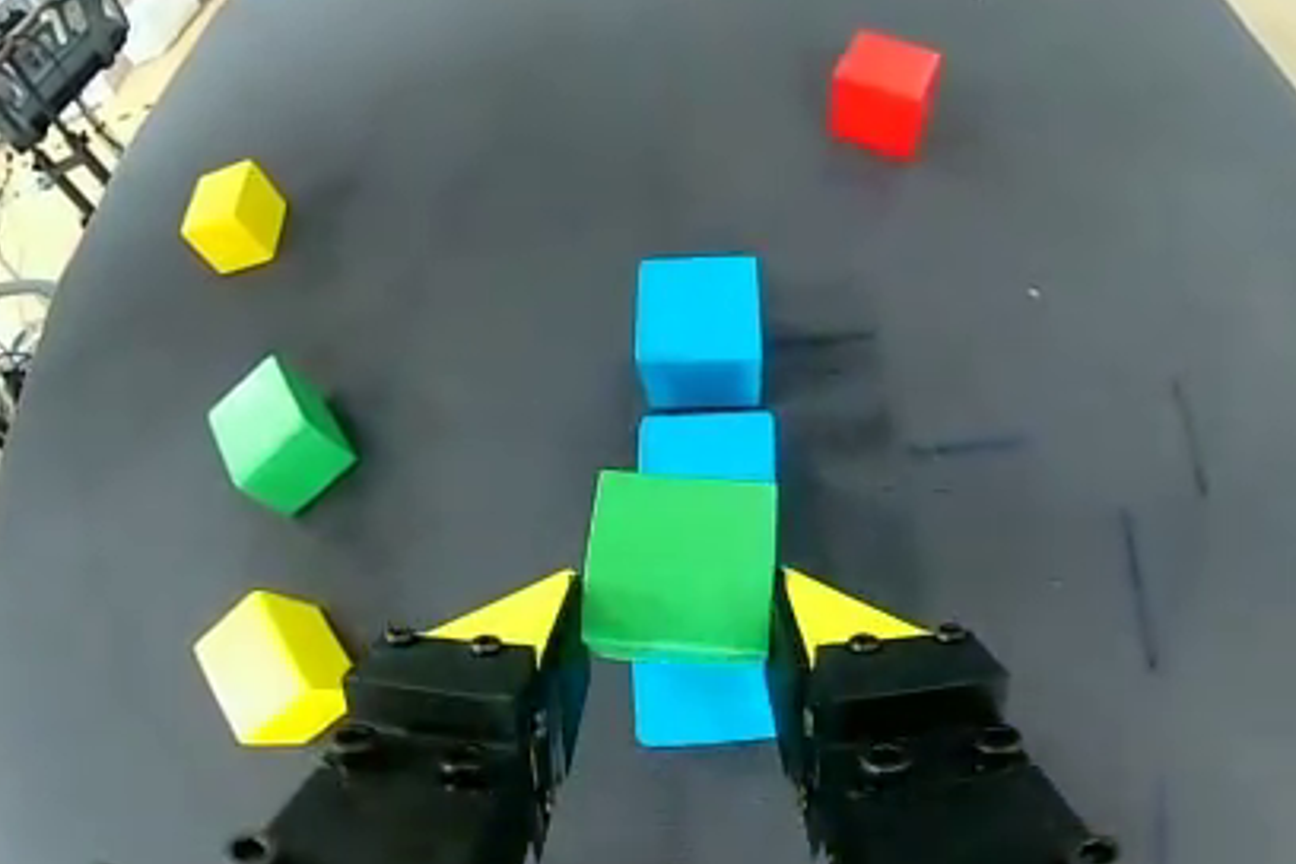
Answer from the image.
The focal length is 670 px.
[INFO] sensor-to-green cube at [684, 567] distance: 9.9 cm.
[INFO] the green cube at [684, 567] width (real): 3.0 cm.
